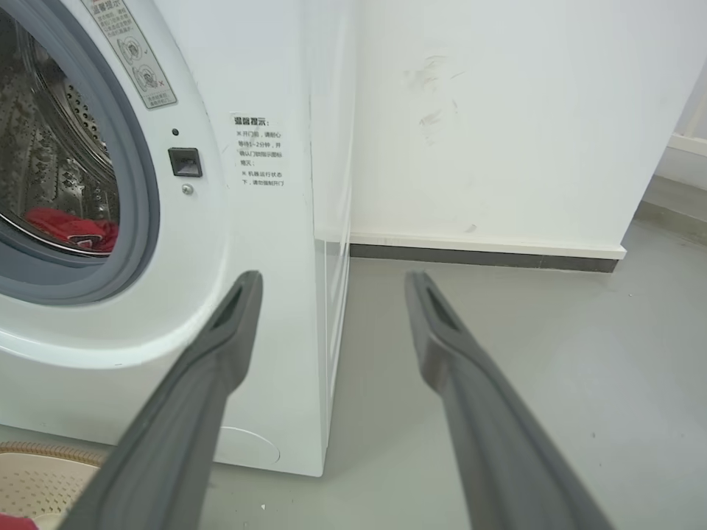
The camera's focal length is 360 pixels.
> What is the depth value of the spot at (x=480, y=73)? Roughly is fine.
0.72 m
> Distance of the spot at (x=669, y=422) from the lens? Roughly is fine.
0.63 m
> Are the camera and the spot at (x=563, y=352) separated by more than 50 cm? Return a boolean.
true
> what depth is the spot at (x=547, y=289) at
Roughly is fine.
0.92 m
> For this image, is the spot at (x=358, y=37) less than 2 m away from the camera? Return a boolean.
true
